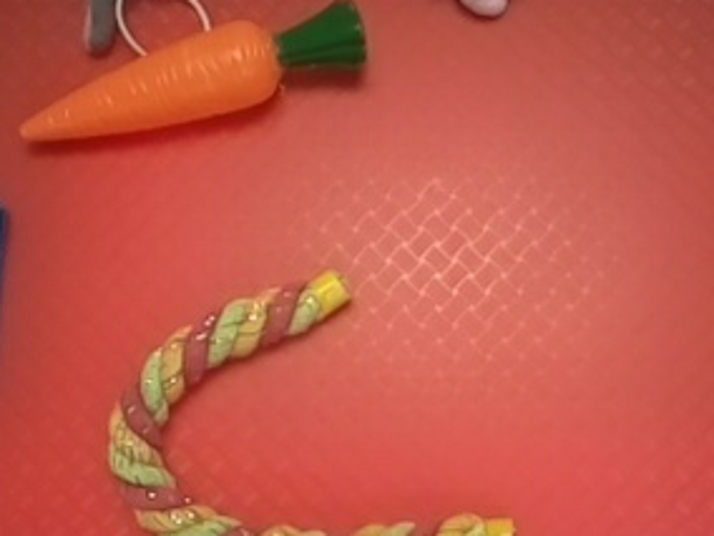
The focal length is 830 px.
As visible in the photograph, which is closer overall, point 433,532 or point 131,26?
point 433,532

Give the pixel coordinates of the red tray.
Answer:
(677, 159)

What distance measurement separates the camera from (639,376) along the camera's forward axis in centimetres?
28.6

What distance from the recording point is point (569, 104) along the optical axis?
31.2cm

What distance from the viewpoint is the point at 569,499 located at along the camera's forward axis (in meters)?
0.278

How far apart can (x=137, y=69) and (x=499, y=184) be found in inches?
5.28

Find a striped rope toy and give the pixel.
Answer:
(144, 456)

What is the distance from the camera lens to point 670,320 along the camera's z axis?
289mm

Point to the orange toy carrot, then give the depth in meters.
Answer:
(162, 79), 0.306 meters

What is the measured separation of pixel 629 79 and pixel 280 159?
0.436 ft

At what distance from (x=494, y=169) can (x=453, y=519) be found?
12.7 centimetres

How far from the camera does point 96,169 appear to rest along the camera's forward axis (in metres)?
0.321

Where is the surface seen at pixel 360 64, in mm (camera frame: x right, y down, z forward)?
(1, -75, 321)

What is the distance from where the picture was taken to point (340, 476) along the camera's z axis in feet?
0.936

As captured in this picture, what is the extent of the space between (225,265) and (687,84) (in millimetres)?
184

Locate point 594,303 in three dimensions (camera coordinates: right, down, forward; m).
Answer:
(0.084, 0.012, 0.293)

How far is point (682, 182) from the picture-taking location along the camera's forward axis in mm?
301

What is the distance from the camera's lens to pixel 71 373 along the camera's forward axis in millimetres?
303
